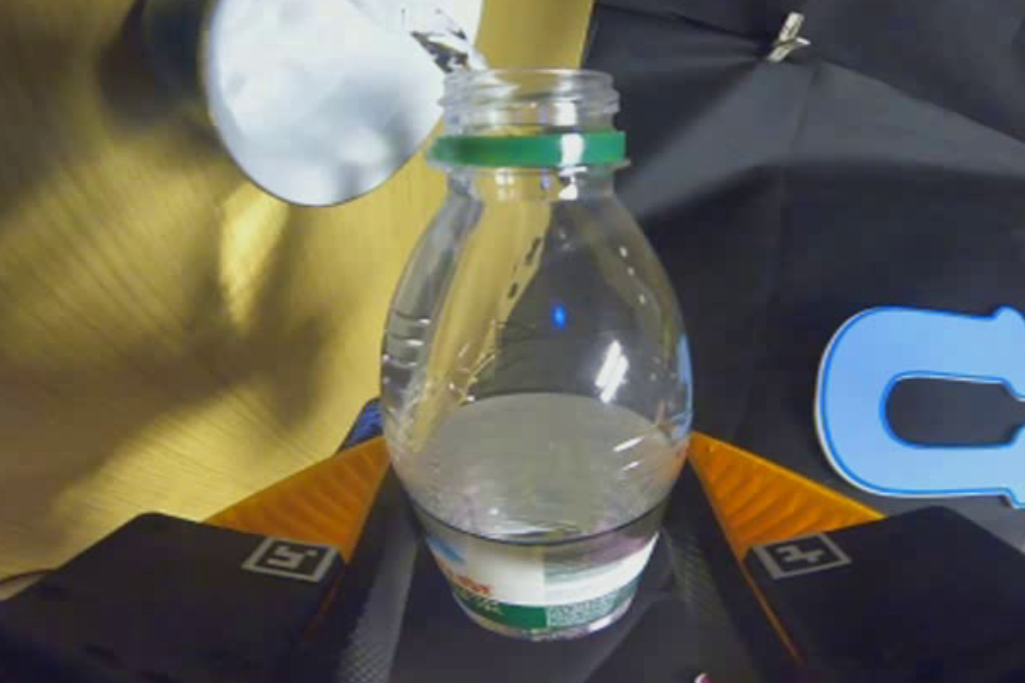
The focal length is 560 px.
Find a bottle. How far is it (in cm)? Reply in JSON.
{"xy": [539, 376], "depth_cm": 9.4}
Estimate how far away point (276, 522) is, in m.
0.093
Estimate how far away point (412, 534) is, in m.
0.118
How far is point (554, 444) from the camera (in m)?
0.096
